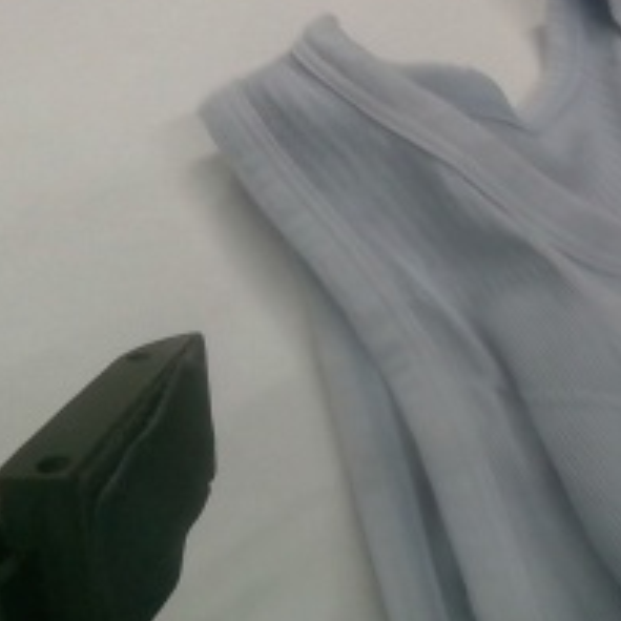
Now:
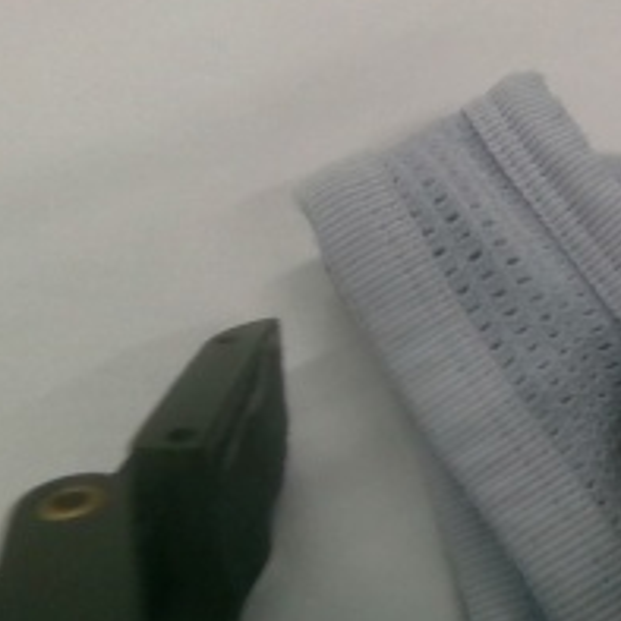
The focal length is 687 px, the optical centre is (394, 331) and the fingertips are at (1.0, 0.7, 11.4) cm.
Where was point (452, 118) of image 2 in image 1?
[285, 56]
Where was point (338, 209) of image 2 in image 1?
[224, 118]
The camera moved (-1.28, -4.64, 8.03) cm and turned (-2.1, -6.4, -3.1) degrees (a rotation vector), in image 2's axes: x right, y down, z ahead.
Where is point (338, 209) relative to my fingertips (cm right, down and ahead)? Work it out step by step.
Match in image 1: (224, 118)
Lens distortion: small
With the camera's turn undone = (224, 118) rotated by (2.1, 6.4, 3.1) degrees = (314, 88)
Disparity in y = 88 - 209 = -121 px
Pixels from centre = 88 - 331 = -243 px
Depth = (focal length * move down - pixels from centre * move ahead) / disparity = (687 * (-4.64) - (-243) * 8.03) / (-121) = (-3187.68 - (-1951.29)) / (-121) = -1236.39 / (-121) = 10.2 cm
Right of the camera = (x - centre x) * depth / focal length = (338 - 394) * 10.2 / 687 = -0.8 cm
Down from the camera = (y - centre y) * depth / focal length = (209 - 331) * 10.2 / 687 = -1.8 cm
Offset = (right, down, depth) - fingertips = (-0.8, -1.8, 10.2) - (1.0, 0.7, 11.4) = (-1.8, -2.5, -1.2) cm
Between the fingers? no
